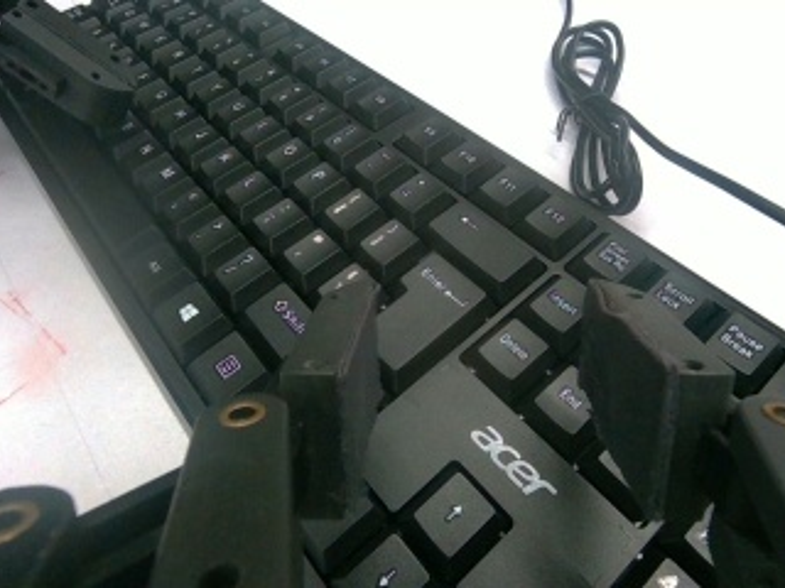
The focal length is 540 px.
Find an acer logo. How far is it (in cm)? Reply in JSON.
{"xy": [513, 461], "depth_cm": 12.4}
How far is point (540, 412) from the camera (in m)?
0.127
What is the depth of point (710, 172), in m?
0.142
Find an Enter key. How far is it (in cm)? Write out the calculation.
Pixel: (435, 300)
Edge pixels: (400, 297), (446, 351)
Span in pixels = sqrt((446 - 400)**2 + (351 - 297)**2) = 71 px
Real span ~ 2.0 cm
Depth = focal length * real span / span in pixels = 540 * 2.0 / 71 = 15.2 cm
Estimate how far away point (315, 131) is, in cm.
19.3
